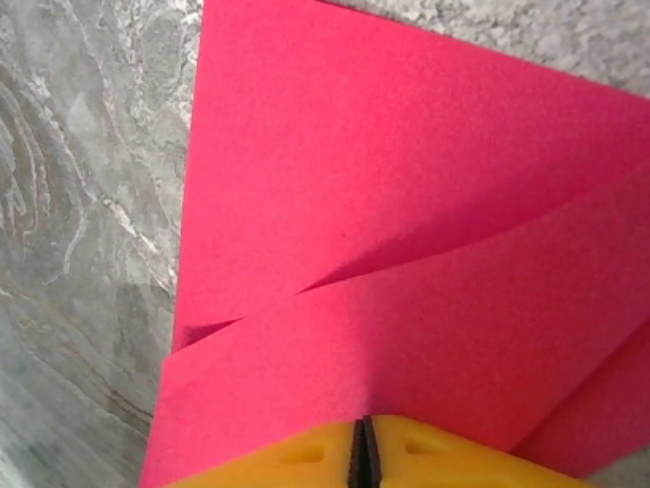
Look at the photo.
Operator: please estimate depth for point (558, 453)
(in inches)
Robot: About 3.0in from the camera.
Operator: Estimate how far from the lens point (321, 436) is. (in inches)
Robot: 3.3in or so.
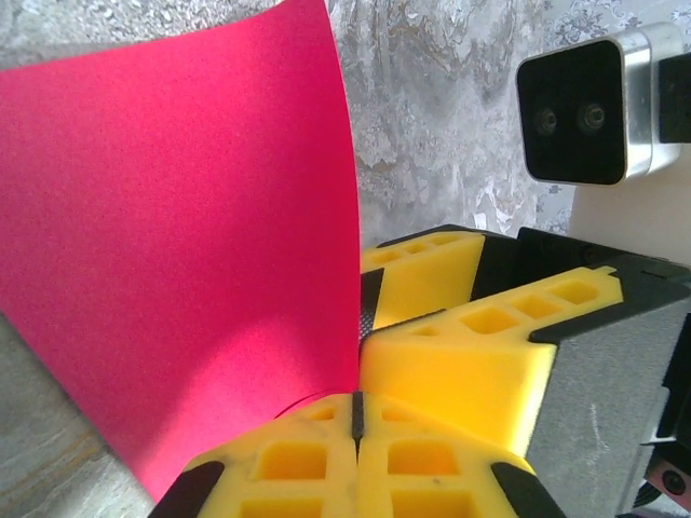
Operator: please estimate depth for point (254, 309)
(in inches)
Robot: About 4.0in from the camera.
Operator: Estimate how far from the lens point (329, 83) is. (in inches)
Robot: 4.5in or so.
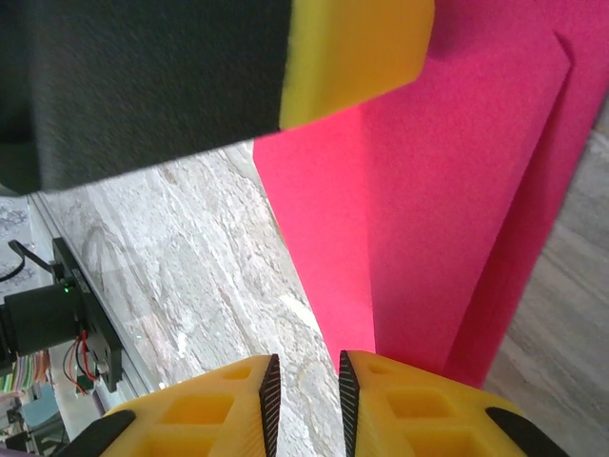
Operator: please estimate depth for point (542, 106)
(in inches)
Robot: About 2.7in from the camera.
Operator: Estimate how far from the lens point (462, 183) is. (in inches)
Robot: 3.2in or so.
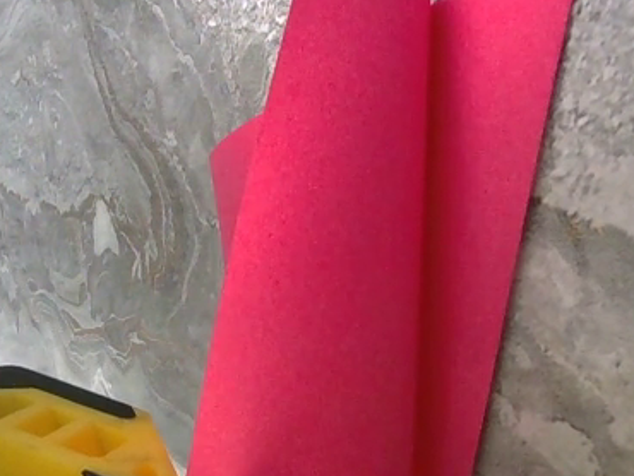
Operator: please estimate depth for point (125, 7)
(in inches)
Robot: About 7.4in from the camera.
Operator: Estimate how far from the lens point (504, 62) is. (in inches)
Robot: 3.4in or so.
